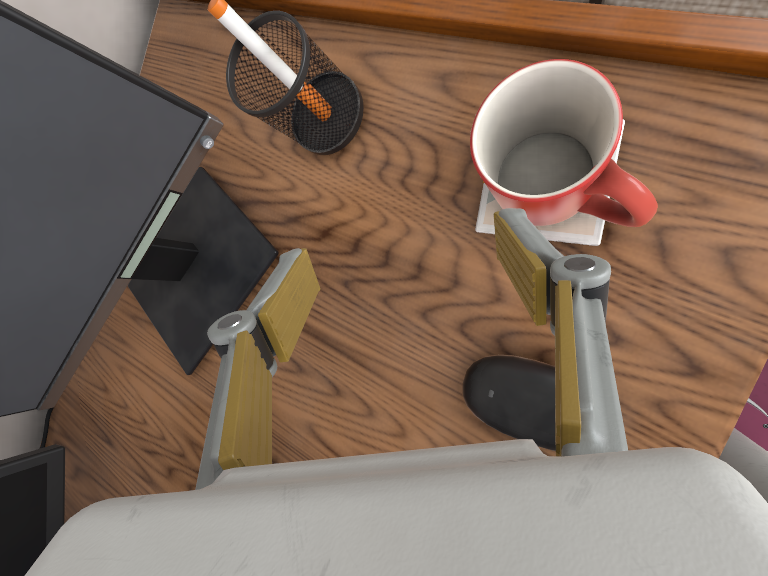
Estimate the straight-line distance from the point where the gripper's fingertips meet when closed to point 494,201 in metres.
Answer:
0.176

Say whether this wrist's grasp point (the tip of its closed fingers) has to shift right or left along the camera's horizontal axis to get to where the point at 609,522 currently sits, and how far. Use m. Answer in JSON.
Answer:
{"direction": "right", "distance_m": 0.017}

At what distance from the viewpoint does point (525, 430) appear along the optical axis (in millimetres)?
273

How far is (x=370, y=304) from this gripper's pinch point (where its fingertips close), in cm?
19.6

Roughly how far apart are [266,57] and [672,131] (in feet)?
1.053

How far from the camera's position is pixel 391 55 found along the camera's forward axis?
0.362 m

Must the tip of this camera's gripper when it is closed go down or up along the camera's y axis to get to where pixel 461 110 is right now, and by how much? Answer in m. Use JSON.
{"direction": "up", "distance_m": 0.148}

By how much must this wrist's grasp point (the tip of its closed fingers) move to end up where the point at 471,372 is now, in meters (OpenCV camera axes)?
(0.061, 0.077, 0.124)

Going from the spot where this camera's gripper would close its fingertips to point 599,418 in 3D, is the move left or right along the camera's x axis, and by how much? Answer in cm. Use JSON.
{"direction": "right", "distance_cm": 3.7}

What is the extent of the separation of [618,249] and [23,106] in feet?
1.323

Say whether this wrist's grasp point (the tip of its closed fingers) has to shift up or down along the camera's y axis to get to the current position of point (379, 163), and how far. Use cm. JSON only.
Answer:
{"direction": "up", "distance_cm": 11.1}

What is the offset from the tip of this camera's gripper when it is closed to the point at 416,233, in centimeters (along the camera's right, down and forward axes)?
(2.2, -4.1, 17.5)

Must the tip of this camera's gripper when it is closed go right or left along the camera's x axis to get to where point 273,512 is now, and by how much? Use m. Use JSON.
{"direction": "left", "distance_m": 0.023}

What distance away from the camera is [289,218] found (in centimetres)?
40.7

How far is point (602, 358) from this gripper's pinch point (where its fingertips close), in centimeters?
9.7

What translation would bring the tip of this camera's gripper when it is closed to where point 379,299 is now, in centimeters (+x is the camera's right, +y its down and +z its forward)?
(-1.2, 2.1, 18.9)

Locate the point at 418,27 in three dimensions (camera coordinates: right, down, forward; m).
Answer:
(0.032, -0.242, 0.347)

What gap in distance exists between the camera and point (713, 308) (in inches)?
10.11

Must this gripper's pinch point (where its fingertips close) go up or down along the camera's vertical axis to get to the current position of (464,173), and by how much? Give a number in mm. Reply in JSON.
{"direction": "up", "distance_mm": 91}

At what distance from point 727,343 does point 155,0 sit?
2.489 feet
